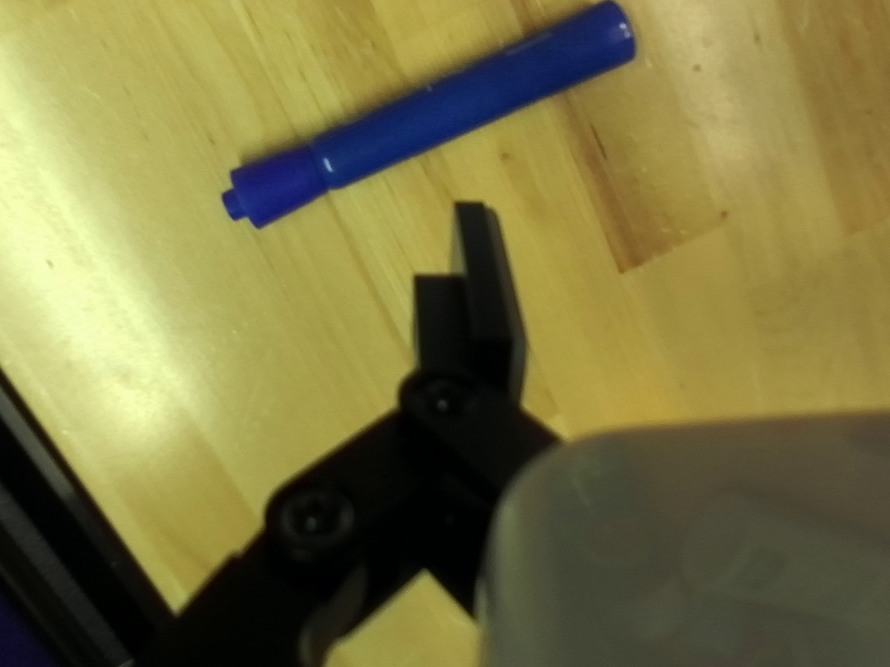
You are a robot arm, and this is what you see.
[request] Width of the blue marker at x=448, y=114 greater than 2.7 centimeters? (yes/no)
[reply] no
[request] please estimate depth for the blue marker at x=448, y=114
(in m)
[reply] about 0.223 meters
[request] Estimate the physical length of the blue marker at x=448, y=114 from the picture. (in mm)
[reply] about 119 millimeters
